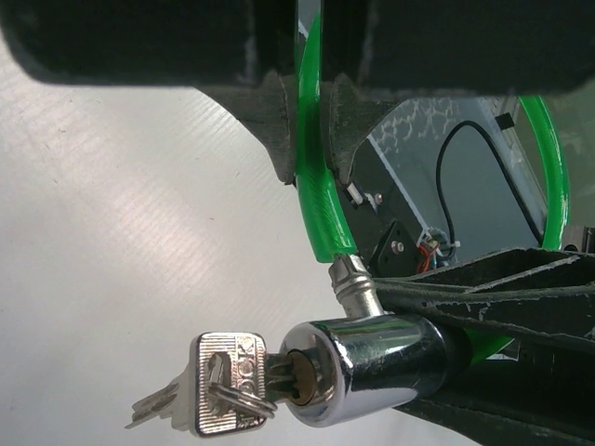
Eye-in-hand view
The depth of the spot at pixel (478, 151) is 63 centimetres.
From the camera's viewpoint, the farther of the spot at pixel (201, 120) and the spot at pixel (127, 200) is the spot at pixel (201, 120).
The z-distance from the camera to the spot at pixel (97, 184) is 23 centimetres.
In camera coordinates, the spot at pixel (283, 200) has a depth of 33 centimetres.
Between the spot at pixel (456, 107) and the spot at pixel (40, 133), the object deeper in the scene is the spot at pixel (456, 107).
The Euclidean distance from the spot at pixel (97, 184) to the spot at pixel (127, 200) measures 2 centimetres.
